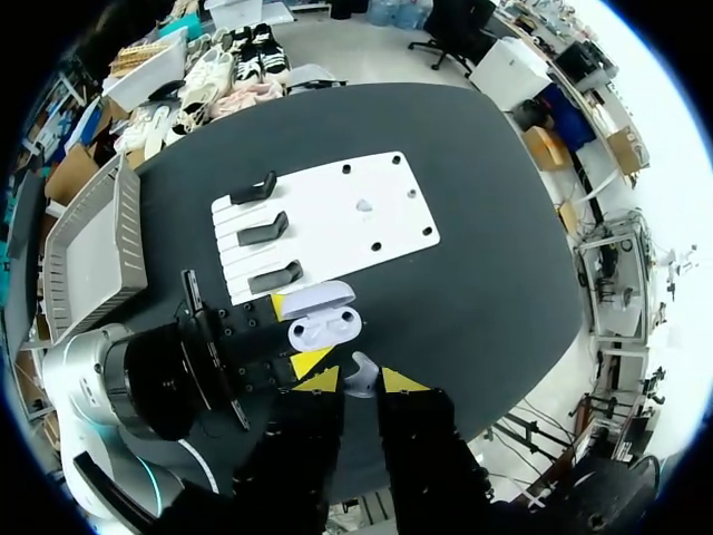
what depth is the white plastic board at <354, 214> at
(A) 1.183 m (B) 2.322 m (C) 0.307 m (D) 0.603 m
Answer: C
